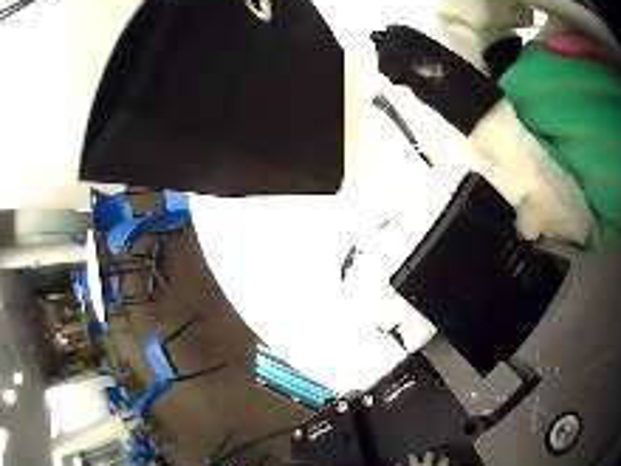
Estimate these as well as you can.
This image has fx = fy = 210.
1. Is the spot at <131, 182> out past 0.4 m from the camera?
no
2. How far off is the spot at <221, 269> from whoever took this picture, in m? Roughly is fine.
I'd estimate 0.44 m.
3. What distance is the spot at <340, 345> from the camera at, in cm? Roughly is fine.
That's 31 cm.
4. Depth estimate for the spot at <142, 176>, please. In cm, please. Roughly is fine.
Estimated at 19 cm.
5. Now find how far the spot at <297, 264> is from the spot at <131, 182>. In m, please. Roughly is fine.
It's about 0.27 m.
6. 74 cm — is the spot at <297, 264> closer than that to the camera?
yes
